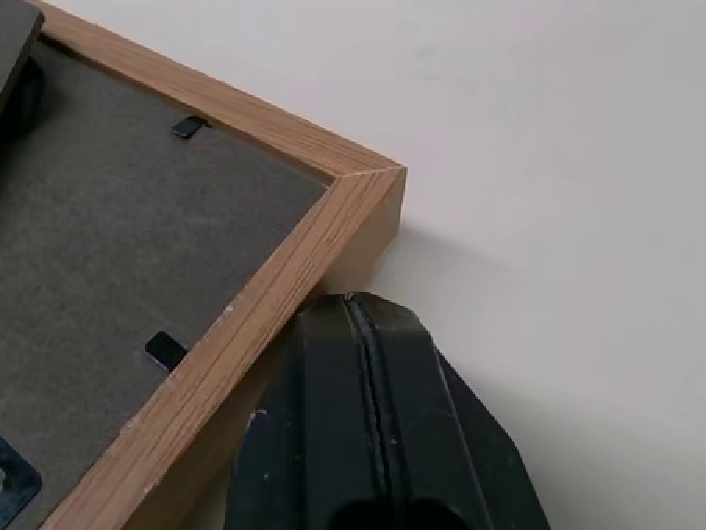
The spot at (684, 522) appears at a camera distance of 9.9 centimetres.
The distance between the lens and the spot at (374, 460) is 6.2 centimetres.
The scene depth at the spot at (125, 322) is 8.8 centimetres.
The estimated depth of the spot at (17, 216) from the camera is 9.8 centimetres.
